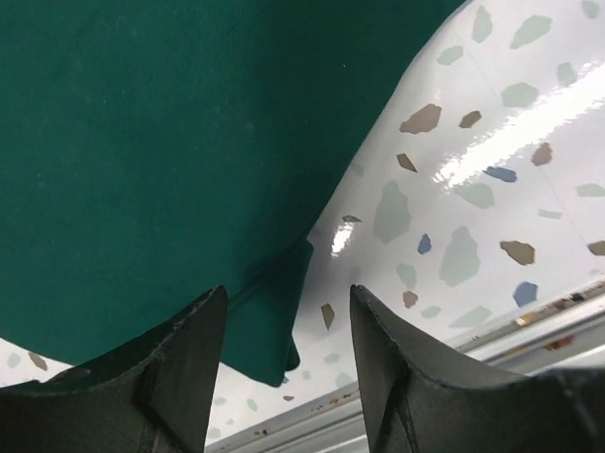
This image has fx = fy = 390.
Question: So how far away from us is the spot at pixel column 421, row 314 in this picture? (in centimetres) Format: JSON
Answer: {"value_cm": 22}

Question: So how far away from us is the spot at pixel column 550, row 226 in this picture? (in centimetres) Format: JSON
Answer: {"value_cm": 19}

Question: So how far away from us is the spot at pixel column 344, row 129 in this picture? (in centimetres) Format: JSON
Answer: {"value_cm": 18}

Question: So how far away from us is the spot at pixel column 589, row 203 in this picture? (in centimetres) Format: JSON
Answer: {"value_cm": 18}

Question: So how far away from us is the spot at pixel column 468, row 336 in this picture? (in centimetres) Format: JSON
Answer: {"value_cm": 22}

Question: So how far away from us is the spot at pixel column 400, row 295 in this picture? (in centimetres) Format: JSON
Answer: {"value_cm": 22}

